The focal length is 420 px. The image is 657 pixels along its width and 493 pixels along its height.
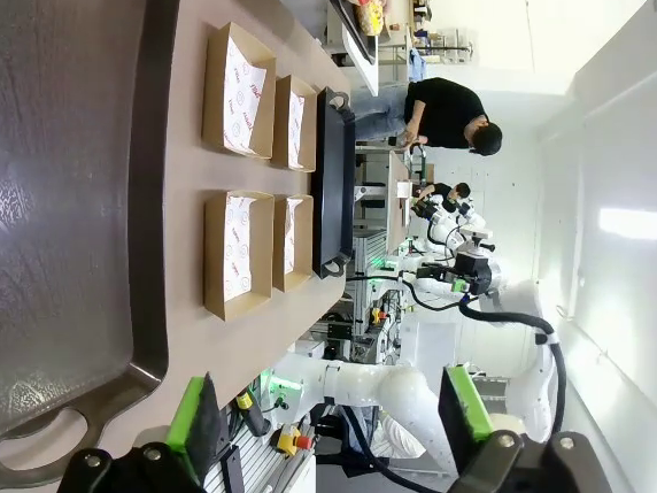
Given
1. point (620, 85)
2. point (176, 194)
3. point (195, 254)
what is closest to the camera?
point (176, 194)

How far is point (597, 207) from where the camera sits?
301.9 cm

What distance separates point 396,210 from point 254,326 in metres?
2.223

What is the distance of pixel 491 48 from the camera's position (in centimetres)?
359.8

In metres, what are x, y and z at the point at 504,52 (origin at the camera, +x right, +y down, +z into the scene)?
(1.751, -1.921, 3.556)

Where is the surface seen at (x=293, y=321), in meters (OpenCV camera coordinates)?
(-0.064, 0.137, 0.751)

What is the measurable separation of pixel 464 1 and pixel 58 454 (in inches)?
176.36

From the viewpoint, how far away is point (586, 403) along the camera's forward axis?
2881 mm

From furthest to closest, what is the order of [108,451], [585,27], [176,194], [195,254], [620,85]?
[585,27]
[620,85]
[195,254]
[176,194]
[108,451]

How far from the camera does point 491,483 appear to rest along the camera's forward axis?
0.076 metres

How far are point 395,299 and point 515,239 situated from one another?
1908 millimetres

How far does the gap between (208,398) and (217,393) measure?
0.399 meters

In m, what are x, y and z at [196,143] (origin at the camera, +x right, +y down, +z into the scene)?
(-0.140, -0.110, 0.419)

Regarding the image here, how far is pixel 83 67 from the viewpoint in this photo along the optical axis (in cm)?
25.0

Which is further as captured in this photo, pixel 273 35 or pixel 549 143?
pixel 549 143

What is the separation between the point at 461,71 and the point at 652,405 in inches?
133.93

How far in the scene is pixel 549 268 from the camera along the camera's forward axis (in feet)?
13.400

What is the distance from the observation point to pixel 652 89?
2.030 m

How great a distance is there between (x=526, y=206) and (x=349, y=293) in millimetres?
2700

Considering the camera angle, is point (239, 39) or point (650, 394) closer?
point (239, 39)

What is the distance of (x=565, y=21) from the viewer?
314.2 cm

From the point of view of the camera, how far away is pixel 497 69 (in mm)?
3637
